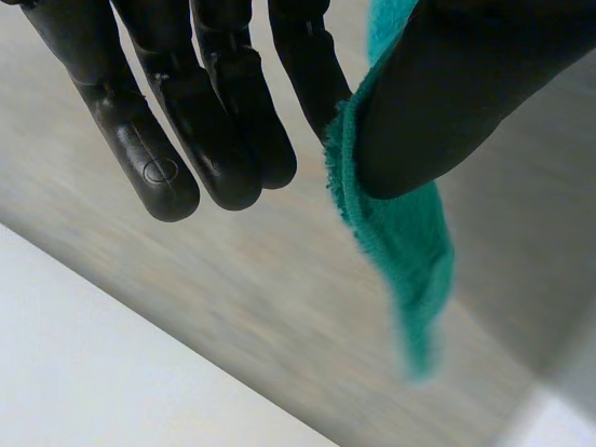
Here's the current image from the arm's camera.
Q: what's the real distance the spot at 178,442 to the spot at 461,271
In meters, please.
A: 0.45
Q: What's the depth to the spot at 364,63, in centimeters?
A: 57
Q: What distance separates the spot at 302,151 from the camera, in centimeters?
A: 59
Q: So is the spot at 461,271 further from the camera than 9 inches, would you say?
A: Yes.
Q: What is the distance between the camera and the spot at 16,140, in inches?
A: 25
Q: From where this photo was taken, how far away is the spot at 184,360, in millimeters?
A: 607
